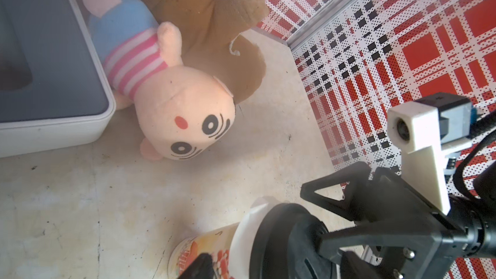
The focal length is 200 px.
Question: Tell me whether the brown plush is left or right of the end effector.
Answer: left

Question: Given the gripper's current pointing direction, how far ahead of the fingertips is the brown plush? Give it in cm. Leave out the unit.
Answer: 23.7

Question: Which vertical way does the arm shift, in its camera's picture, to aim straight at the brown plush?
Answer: up

